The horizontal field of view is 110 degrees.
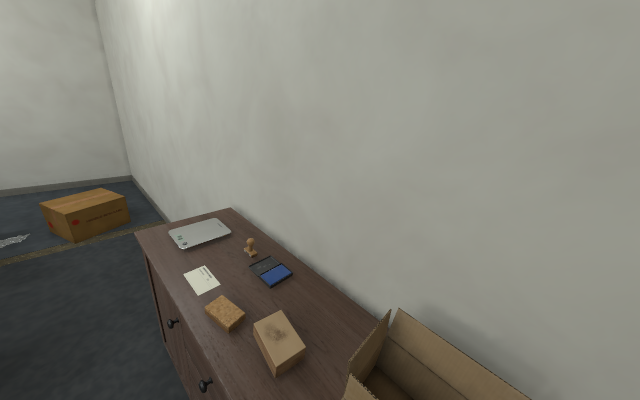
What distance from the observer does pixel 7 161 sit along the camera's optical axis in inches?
95.47

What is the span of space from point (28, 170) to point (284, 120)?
3.60 meters

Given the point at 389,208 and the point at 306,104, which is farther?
the point at 306,104

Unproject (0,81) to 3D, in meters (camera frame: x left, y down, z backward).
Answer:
(3.155, -1.170, -2.218)

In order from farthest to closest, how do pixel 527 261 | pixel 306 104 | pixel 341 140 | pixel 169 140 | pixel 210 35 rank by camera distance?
pixel 169 140, pixel 210 35, pixel 306 104, pixel 341 140, pixel 527 261

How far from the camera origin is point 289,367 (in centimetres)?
57.7

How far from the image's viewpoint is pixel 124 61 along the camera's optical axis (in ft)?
7.16

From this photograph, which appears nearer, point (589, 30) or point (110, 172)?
point (589, 30)

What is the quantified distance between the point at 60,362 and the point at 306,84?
1.89 metres

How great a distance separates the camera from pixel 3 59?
2.19 m

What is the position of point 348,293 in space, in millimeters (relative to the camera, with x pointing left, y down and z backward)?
(-107, 350, -842)

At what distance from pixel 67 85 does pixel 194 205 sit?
95.22 inches

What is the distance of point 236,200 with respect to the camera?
1.27m

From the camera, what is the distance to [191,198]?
1.77m

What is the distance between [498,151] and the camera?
18.12 inches

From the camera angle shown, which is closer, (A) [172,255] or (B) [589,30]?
(B) [589,30]

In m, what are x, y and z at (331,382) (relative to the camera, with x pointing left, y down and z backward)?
(-0.029, 0.460, -0.566)

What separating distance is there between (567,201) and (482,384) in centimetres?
38.3

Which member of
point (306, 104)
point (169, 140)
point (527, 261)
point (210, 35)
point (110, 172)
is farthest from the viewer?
point (110, 172)

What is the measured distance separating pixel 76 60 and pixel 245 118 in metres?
3.05

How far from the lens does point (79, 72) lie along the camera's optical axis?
8.409 feet

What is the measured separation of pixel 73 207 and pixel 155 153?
0.80 meters

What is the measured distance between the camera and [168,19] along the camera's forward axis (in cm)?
133.8
